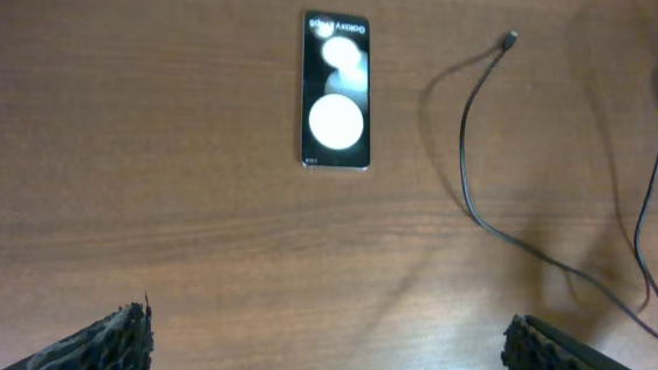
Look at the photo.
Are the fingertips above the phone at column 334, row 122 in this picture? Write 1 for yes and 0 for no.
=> 0
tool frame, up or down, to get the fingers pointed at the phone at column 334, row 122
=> down
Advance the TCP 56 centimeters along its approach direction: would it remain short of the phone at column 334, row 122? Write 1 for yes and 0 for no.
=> 0
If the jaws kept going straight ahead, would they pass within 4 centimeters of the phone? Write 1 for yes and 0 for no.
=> 1
